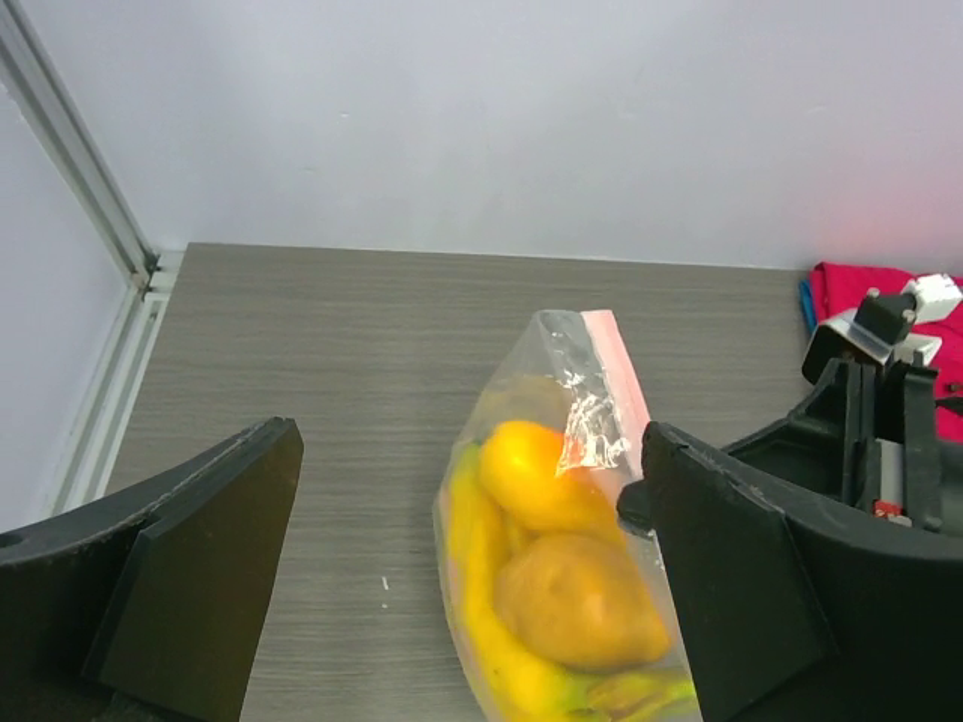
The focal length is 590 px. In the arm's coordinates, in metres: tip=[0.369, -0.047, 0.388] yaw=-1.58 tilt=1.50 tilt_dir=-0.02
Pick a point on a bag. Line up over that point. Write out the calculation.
Bag: at (565, 510)
Spot straight below the gripper: (434, 670)
Error right in the picture ≈ 0.056 m
Error up in the picture ≈ 0.036 m
Picture right, in the arm's axes = (cos(yaw), sin(yaw)) = (cos(-1.58), sin(-1.58)) = (-0.009, -1.000)
Picture up, in the arm's axes = (-sin(yaw), cos(yaw)) = (1.000, -0.009)
Move = error right × picture right + error up × picture up = 0.056 × (-0.009, -1.000) + 0.036 × (1.000, -0.009) = (0.035, -0.056) m
New position = tip + move = (0.369, -0.047) + (0.035, -0.056) = (0.404, -0.103) m
Distance to move = √(0.035² + (-0.056)²) = 0.066 m
Lined up before moving (within 0.02 m)? 0.066 ≥ 0.02, so no
